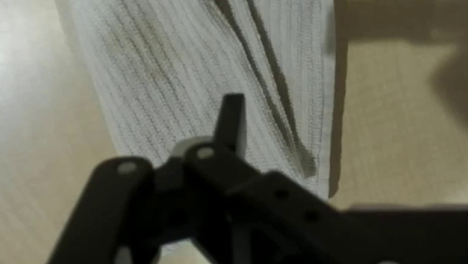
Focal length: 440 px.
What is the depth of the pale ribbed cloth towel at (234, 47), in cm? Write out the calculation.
Real span ≈ 13.9 cm
Edges: (81, 47), (327, 47)
Apparent span = 327 - 81 = 246 px
Depth = focal length · real span / apparent span = 440 · 13.9 / 246 = 24.9 cm
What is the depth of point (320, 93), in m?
0.266
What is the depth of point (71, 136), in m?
0.270
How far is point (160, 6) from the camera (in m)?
0.236
